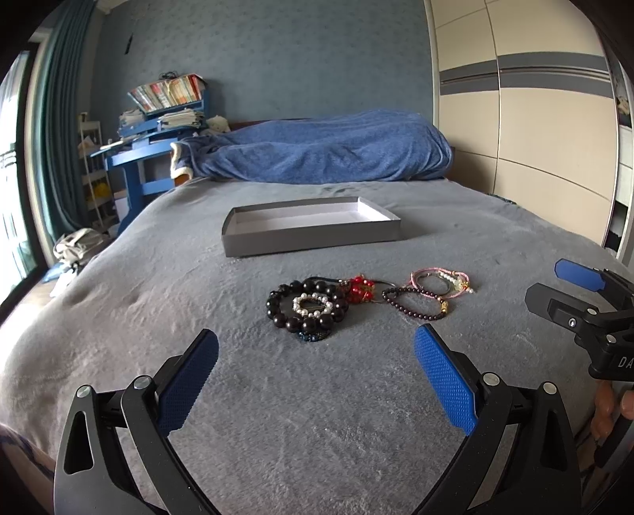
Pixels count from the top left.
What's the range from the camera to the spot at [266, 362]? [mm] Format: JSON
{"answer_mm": 186}
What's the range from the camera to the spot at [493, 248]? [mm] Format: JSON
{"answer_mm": 381}
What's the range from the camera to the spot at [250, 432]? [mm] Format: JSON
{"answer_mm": 127}
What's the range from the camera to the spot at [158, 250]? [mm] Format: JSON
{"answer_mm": 381}
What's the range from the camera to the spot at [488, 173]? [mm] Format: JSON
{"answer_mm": 1316}
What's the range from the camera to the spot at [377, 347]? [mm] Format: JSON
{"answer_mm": 197}
